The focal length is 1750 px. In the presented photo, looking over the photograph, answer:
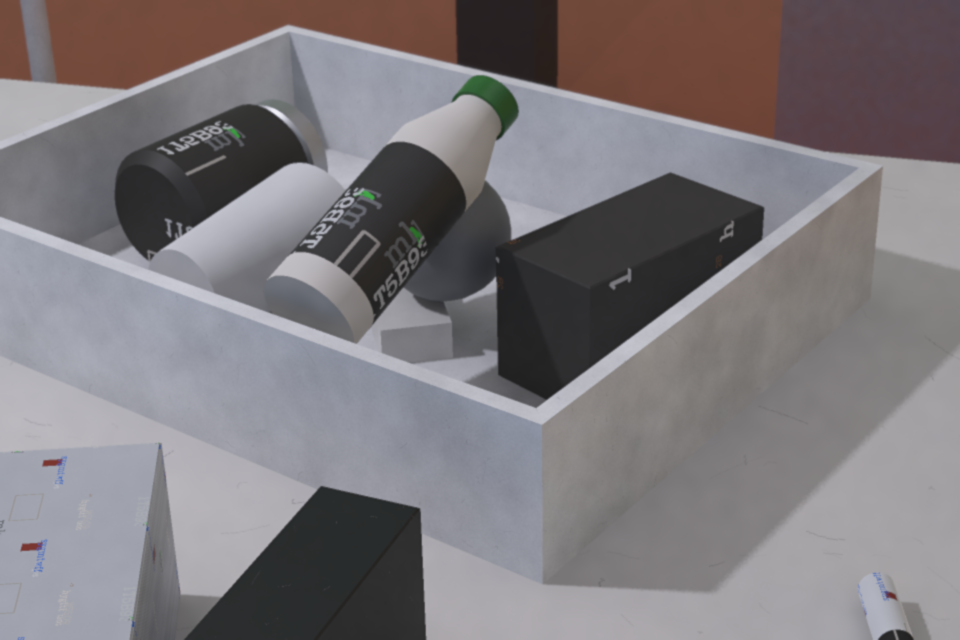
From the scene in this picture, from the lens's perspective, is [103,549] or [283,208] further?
[283,208]

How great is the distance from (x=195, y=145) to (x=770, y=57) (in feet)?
9.398

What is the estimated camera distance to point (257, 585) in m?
0.584

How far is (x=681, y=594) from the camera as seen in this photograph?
69.1 cm

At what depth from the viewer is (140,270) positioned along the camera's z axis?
0.787 metres

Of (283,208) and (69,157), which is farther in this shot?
(69,157)

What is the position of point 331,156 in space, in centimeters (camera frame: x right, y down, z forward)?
(-9.2, -10.2, 108.5)

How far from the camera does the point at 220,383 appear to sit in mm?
774

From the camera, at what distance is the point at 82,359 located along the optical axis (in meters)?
0.832

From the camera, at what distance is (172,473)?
0.776m

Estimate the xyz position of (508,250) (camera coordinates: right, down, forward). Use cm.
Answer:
(1.3, -3.2, 80.3)

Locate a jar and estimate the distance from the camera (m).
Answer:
(208, 169), 0.915 m

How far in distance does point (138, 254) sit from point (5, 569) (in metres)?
0.394

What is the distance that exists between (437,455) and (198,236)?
207 millimetres

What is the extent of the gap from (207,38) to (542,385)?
10.315 feet

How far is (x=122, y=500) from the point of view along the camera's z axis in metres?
0.629

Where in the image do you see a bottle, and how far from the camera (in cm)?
(392, 215), 76.5 cm

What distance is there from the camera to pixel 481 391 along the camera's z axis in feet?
2.251

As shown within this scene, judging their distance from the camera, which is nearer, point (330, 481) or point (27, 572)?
point (27, 572)
